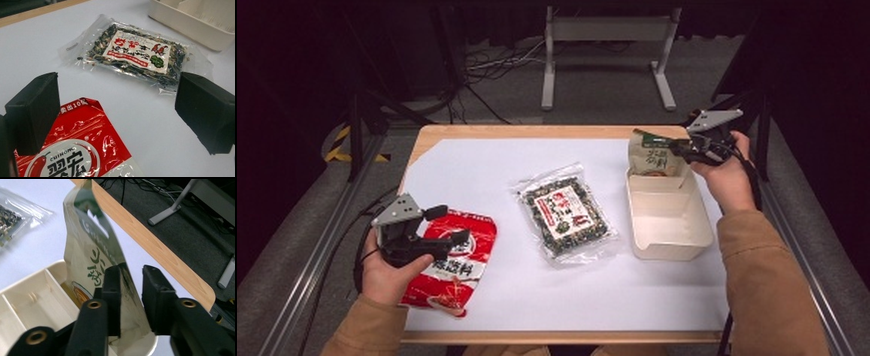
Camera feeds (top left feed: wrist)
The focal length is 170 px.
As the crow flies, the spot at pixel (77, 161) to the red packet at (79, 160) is 0.3 cm.
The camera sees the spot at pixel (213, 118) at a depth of 7.8 cm.
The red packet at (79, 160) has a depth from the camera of 19.7 cm.
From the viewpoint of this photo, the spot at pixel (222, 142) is 7.8 cm away.
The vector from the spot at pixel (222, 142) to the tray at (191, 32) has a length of 38.0 cm.
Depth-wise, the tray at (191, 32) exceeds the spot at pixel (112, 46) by 7.2 cm.
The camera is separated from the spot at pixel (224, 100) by 7.5 cm.
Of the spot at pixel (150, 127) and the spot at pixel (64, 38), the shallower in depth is the spot at pixel (150, 127).
